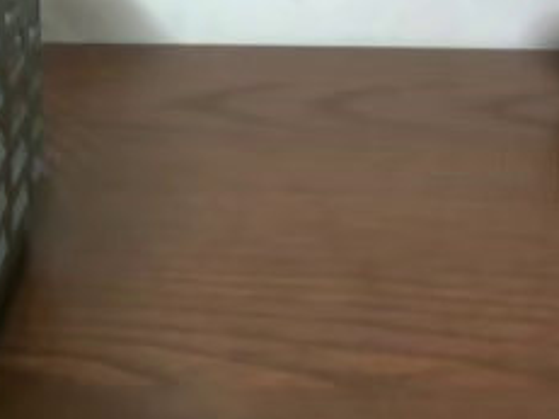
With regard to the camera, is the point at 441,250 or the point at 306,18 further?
the point at 306,18

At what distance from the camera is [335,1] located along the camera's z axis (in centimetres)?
57.6

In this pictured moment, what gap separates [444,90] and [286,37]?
127 mm

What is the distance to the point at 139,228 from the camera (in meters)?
0.41

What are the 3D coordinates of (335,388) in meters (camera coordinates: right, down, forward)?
(0.023, 0.073, 0.327)

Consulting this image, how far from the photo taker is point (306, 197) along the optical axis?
43.8 centimetres

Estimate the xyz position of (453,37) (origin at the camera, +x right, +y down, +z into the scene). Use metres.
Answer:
(0.133, -0.132, 0.599)

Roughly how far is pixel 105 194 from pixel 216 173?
6.5 cm

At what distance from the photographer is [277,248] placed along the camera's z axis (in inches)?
15.79

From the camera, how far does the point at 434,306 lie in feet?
1.21

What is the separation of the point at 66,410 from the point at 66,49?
350 mm

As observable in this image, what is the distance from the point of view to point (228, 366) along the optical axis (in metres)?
0.34

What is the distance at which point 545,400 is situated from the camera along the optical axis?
325 millimetres

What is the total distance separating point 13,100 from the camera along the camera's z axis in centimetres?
30.9

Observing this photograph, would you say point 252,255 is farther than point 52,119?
No

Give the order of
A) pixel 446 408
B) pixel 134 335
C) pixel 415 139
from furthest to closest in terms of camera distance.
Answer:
pixel 415 139
pixel 134 335
pixel 446 408

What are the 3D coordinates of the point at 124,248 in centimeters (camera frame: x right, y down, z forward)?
(-7.8, 1.9, 39.9)

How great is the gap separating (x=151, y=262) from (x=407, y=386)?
0.14m

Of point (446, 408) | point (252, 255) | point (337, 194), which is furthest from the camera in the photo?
point (337, 194)

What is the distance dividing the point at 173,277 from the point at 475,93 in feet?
0.89

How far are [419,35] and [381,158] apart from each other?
16.7cm

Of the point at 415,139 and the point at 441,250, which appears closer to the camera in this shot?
the point at 441,250

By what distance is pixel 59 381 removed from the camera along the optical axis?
32.8 centimetres
